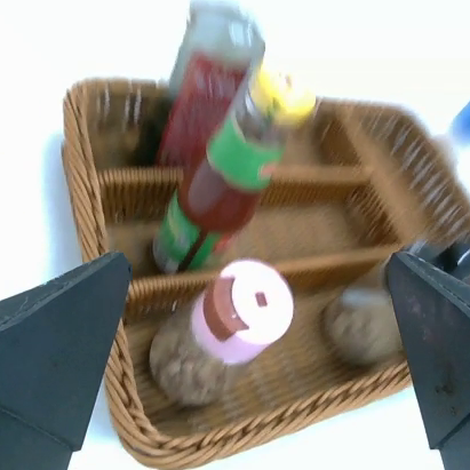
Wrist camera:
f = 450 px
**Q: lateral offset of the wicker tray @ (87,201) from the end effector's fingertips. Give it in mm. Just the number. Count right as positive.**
-116

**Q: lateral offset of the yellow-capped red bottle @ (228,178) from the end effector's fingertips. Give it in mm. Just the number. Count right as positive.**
-19

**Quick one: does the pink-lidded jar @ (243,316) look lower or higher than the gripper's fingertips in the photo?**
lower

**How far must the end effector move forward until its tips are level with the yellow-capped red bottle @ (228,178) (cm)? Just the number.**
9.4

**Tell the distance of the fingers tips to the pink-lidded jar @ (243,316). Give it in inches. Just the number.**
3.6

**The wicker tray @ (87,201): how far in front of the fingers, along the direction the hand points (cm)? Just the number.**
11.1

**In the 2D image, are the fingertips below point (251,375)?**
no

